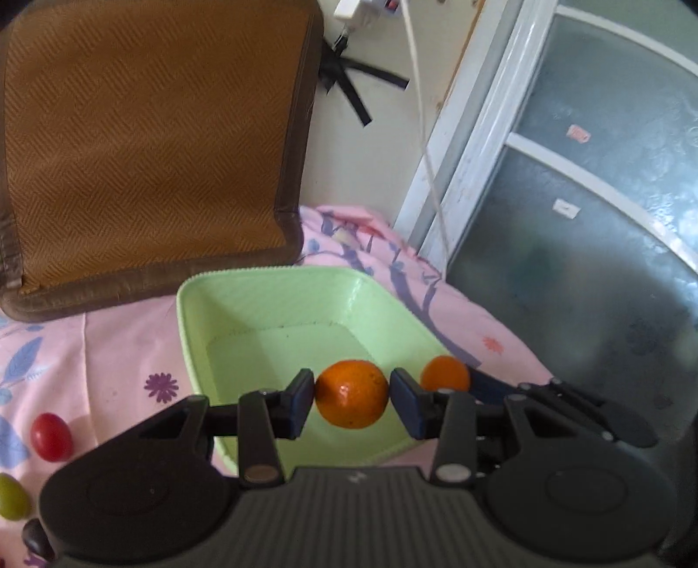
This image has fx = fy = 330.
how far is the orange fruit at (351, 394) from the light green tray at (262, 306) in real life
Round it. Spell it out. fifteen centimetres
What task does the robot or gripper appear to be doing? It appears to be moving round, fruit-like items to or from an open container.
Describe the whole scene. A black gripper is in front of a light green open container on pink fabric with a floral pattern, with small red, green and dark rounded items at the left. Behind the container stands a brown textured panel with a darker border. A white-framed door or window with frosted panes is on the right.
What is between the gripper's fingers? A round orange fruit-like object
